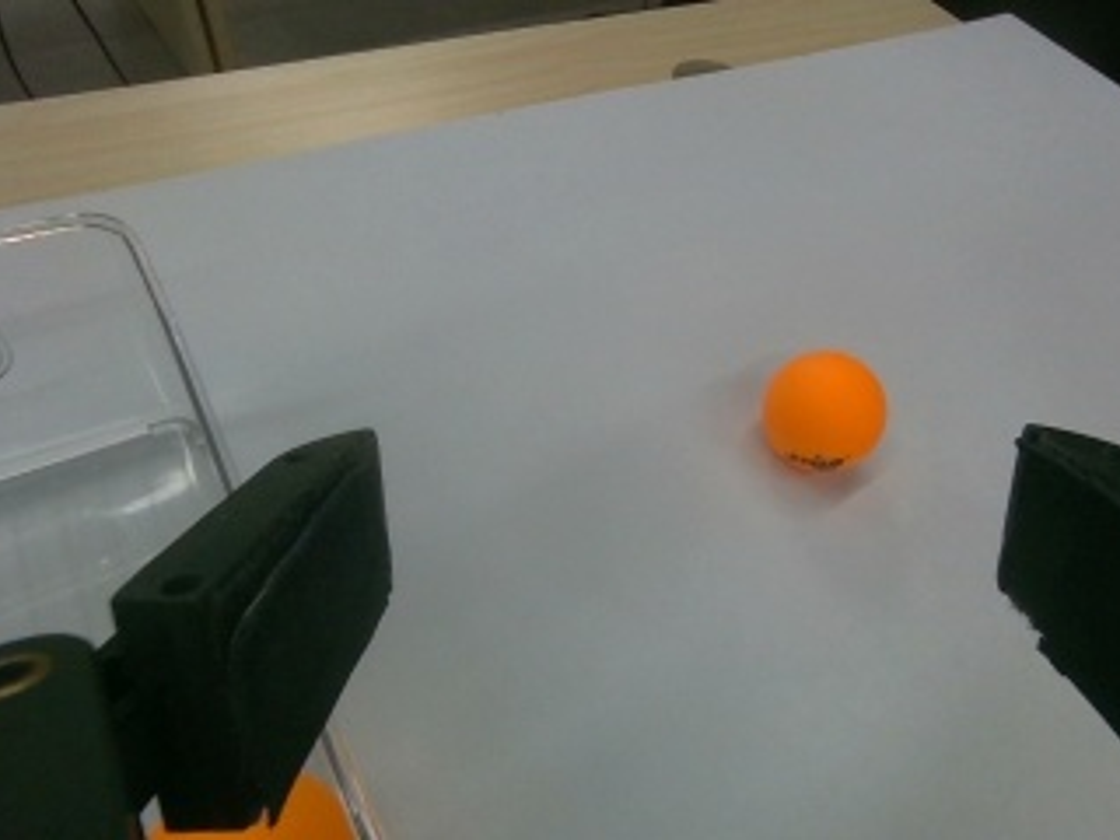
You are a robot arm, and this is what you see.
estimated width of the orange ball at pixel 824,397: 1.5 inches
